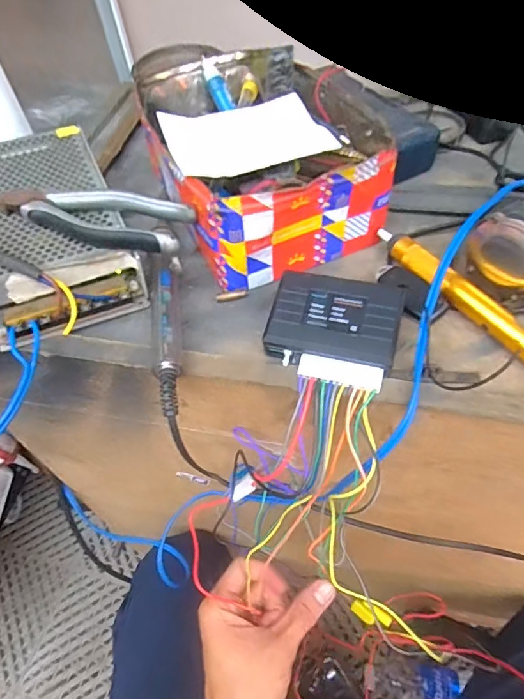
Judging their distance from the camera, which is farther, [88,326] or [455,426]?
[88,326]

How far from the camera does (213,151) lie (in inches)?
13.58

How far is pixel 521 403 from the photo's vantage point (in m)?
0.285

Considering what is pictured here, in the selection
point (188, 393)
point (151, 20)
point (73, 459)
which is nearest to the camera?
point (188, 393)

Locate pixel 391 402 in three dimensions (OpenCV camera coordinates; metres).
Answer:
(0.082, 0.034, 0.295)

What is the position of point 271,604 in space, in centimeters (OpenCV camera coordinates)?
(0.9, 22.5, 40.8)

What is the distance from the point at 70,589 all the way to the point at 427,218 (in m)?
0.879

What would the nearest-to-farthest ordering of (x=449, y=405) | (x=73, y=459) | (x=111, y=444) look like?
(x=449, y=405) → (x=111, y=444) → (x=73, y=459)

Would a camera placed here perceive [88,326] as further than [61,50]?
No

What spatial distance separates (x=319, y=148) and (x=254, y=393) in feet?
0.623

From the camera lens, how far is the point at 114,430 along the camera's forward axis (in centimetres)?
42.4

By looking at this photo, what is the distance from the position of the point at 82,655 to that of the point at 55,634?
0.208 ft

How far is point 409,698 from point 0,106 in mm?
936

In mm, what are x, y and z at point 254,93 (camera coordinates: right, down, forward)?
(-7, -247, 447)

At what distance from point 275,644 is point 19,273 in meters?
0.341

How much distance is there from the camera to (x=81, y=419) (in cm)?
41.8

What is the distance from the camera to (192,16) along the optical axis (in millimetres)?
779

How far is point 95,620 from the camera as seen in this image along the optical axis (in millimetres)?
828

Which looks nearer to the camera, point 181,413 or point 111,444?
point 181,413

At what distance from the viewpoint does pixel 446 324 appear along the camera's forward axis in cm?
33.6

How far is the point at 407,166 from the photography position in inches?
17.19

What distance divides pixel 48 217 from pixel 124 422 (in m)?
0.177

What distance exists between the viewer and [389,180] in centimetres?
34.9
